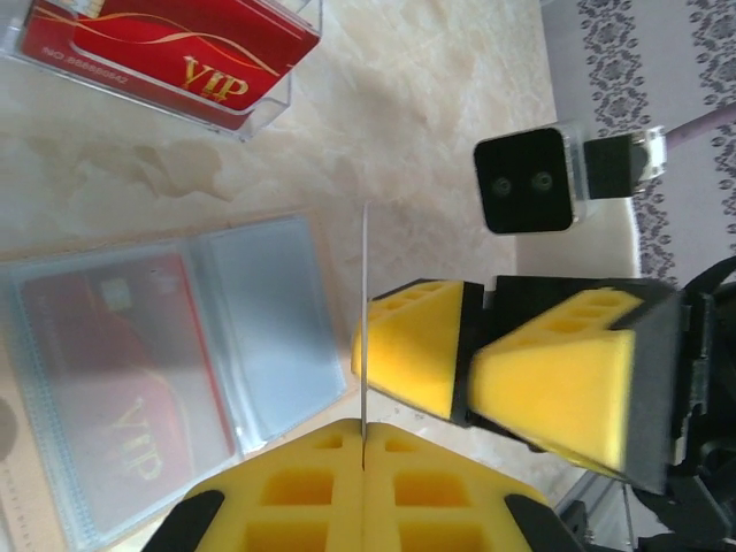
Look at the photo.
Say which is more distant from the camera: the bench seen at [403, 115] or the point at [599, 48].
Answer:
The point at [599, 48] lies farther out.
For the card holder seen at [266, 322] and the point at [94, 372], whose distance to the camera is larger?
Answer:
The card holder seen at [266, 322] lies farther out.
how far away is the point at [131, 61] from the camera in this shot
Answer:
16.5 cm from the camera.
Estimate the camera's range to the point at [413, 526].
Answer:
5.7 cm, roughly.
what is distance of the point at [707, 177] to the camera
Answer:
Somewhere near 59.5 cm.
